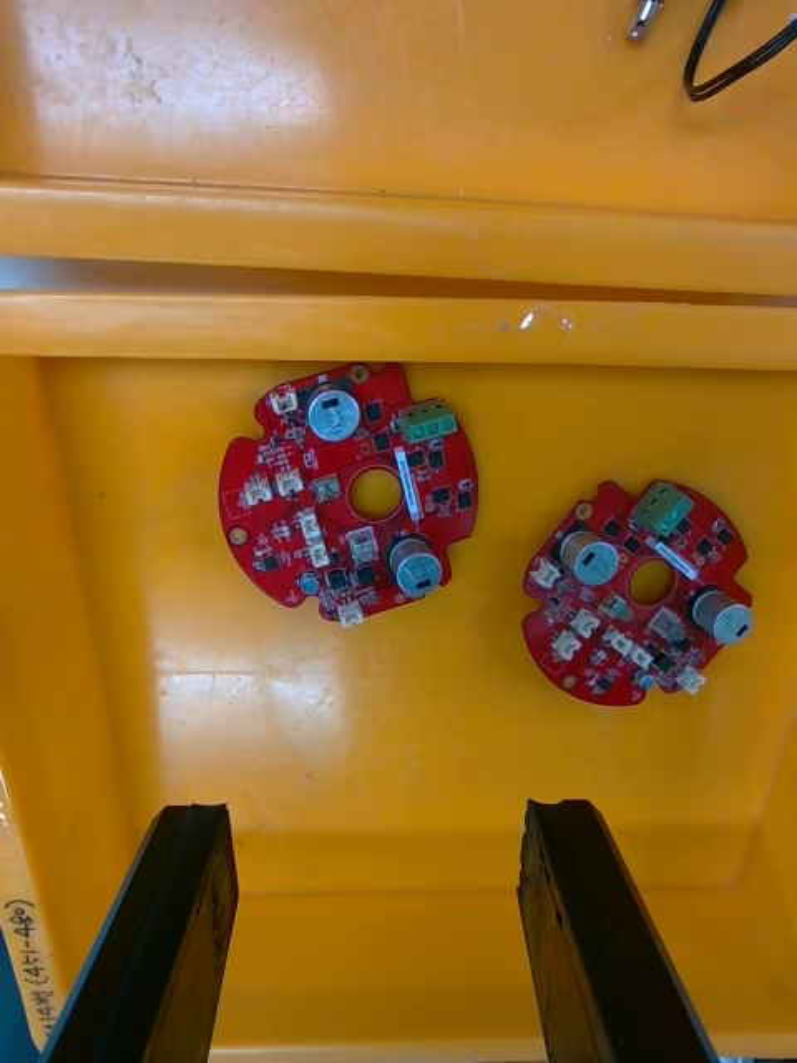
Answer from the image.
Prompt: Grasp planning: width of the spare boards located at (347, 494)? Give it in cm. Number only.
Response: 9.0

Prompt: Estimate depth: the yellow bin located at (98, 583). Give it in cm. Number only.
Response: 24.9

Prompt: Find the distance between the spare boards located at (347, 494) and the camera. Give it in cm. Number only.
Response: 22.9

